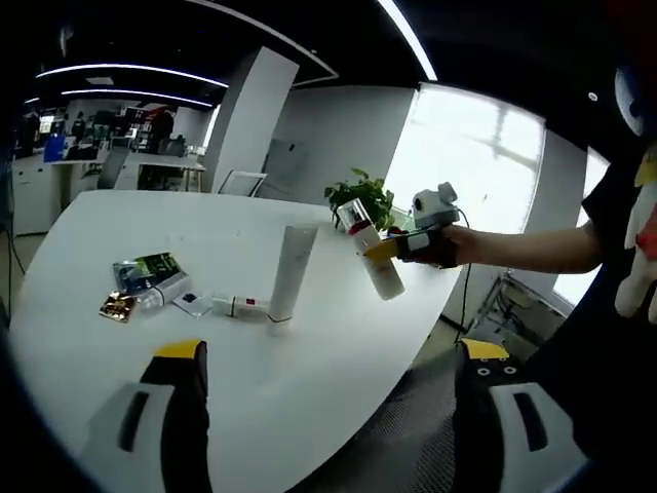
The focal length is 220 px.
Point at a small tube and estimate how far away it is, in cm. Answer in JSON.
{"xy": [300, 238], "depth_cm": 28.9}
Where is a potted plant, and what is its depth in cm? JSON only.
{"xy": [377, 200], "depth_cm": 104.7}
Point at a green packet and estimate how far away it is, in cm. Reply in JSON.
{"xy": [147, 276], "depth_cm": 30.6}
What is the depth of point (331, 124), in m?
2.98
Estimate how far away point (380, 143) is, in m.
2.57
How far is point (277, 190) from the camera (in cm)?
366.3
